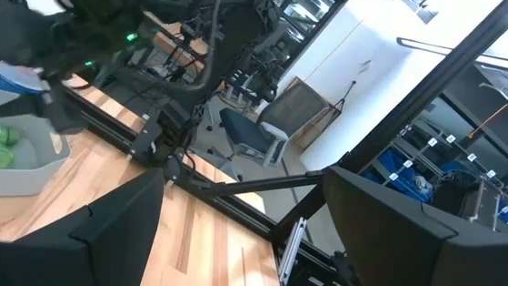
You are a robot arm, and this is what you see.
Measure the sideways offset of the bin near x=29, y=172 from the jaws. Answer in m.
left 0.266 m
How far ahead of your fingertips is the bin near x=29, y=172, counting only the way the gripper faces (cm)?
24.5 cm
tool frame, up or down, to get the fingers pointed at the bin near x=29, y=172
down
